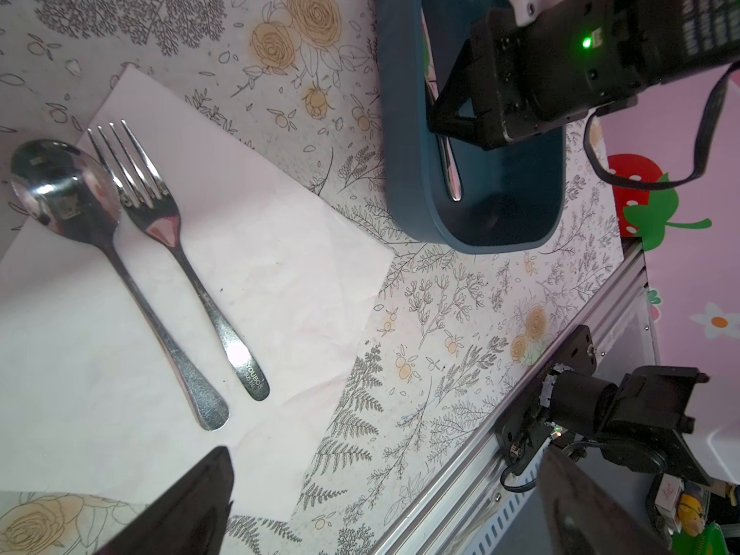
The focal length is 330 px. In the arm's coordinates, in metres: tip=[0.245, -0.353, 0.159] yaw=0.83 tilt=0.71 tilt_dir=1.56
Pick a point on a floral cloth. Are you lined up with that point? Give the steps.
Floral cloth: at (260, 42)
Where the gripper would land if lowered vertically: (263, 357)
Offset right in the image ≈ -0.002 m
Offset up in the image ≈ 0.190 m
Image right, in the arm's axes = (cos(yaw), sin(yaw)) = (cos(0.83), sin(0.83)) = (0.675, 0.738)
Image up, in the arm's axes = (-sin(yaw), cos(yaw)) = (-0.738, 0.675)
Move = offset right * image right + offset up * image up = -0.002 * (0.675, 0.738) + 0.190 * (-0.738, 0.675) = (-0.142, 0.127) m
Goal = tip + move = (0.245, -0.353) + (-0.142, 0.127) = (0.103, -0.226) m
Length of the move = sqrt((-0.142)^2 + 0.127^2) = 0.191 m
Lined up (within 0.02 m)? 0.191 >= 0.02, so no
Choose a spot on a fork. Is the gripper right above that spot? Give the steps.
Fork: at (146, 196)
Where the gripper would land if lowered vertically: (263, 357)
Offset right in the image ≈ -0.062 m
Offset up in the image ≈ 0.092 m
Image right, in the arm's axes = (cos(yaw), sin(yaw)) = (cos(0.83), sin(0.83)) = (0.675, 0.738)
Image up, in the arm's axes = (-sin(yaw), cos(yaw)) = (-0.738, 0.675)
Move = offset right * image right + offset up * image up = -0.062 * (0.675, 0.738) + 0.092 * (-0.738, 0.675) = (-0.110, 0.016) m
Goal = tip + move = (0.245, -0.353) + (-0.110, 0.016) = (0.135, -0.337) m
Length of the move = sqrt((-0.110)^2 + 0.016^2) = 0.111 m
Lined up (within 0.02 m)? 0.111 >= 0.02, so no
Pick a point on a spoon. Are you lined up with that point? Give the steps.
Spoon: at (65, 191)
Where the gripper would land if lowered vertically: (263, 357)
Offset right in the image ≈ -0.092 m
Offset up in the image ≈ 0.088 m
Image right, in the arm's axes = (cos(yaw), sin(yaw)) = (cos(0.83), sin(0.83)) = (0.675, 0.738)
Image up, in the arm's axes = (-sin(yaw), cos(yaw)) = (-0.738, 0.675)
Move = offset right * image right + offset up * image up = -0.092 * (0.675, 0.738) + 0.088 * (-0.738, 0.675) = (-0.127, -0.008) m
Goal = tip + move = (0.245, -0.353) + (-0.127, -0.008) = (0.118, -0.361) m
Length of the move = sqrt((-0.127)^2 + (-0.008)^2) = 0.127 m
Lined up (within 0.02 m)? 0.127 >= 0.02, so no
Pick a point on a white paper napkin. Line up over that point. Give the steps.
White paper napkin: at (62, 410)
Where the gripper would land if lowered vertically: (263, 357)
Offset right in the image ≈ -0.099 m
Offset up in the image ≈ -0.012 m
Image right, in the arm's axes = (cos(yaw), sin(yaw)) = (cos(0.83), sin(0.83)) = (0.675, 0.738)
Image up, in the arm's axes = (-sin(yaw), cos(yaw)) = (-0.738, 0.675)
Move = offset right * image right + offset up * image up = -0.099 * (0.675, 0.738) + (-0.012) * (-0.738, 0.675) = (-0.058, -0.081) m
Goal = tip + move = (0.245, -0.353) + (-0.058, -0.081) = (0.187, -0.434) m
Length of the move = sqrt((-0.058)^2 + (-0.081)^2) = 0.100 m
Lined up before the move (within 0.02 m)? 0.100 >= 0.02, so no
